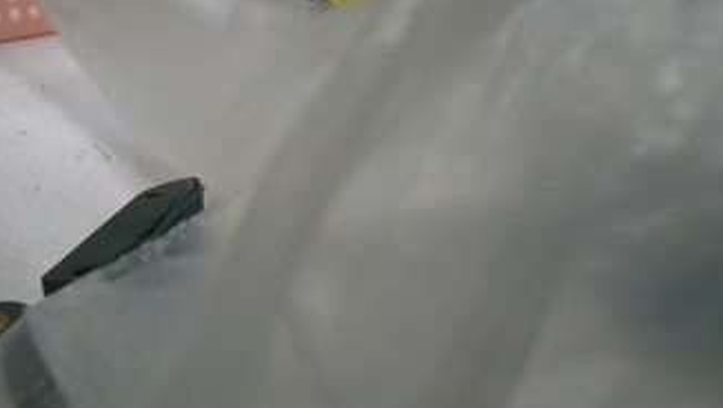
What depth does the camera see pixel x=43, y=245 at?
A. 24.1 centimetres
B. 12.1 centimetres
A

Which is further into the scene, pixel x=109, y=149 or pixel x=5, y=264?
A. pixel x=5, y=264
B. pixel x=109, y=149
B

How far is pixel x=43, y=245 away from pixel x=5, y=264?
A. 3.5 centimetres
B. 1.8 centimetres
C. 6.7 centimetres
B

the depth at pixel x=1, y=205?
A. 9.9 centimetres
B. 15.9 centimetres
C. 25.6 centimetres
C

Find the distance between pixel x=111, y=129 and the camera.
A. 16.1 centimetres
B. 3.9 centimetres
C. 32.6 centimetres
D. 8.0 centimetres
C

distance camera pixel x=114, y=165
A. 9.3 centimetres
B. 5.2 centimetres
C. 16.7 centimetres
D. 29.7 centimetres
D

